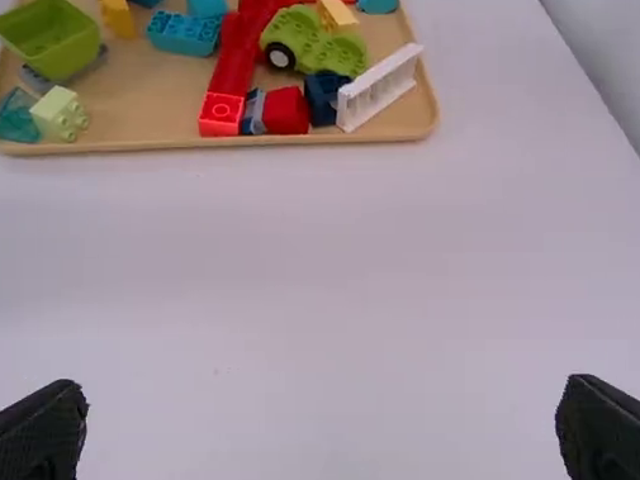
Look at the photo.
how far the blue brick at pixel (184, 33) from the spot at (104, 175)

~155 millimeters

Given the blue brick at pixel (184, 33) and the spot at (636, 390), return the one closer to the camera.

The spot at (636, 390) is nearer the lens.

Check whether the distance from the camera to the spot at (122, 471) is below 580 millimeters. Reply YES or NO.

YES

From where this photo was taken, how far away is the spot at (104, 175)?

It's 384 millimeters away.

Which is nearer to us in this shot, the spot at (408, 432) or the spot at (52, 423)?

It looks like the spot at (52, 423) is nearer.

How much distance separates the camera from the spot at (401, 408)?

315 millimeters, roughly.

